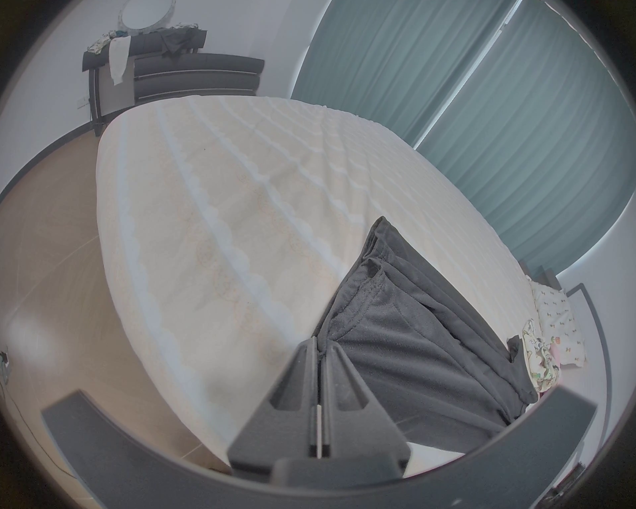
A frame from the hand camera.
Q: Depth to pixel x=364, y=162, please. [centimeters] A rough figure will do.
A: 36 centimeters
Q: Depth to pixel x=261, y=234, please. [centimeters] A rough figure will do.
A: 16 centimeters
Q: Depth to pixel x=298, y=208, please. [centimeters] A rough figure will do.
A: 20 centimeters
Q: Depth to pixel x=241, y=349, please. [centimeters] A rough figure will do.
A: 10 centimeters
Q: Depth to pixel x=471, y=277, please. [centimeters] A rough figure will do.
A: 29 centimeters
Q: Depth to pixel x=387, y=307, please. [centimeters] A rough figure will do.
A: 16 centimeters
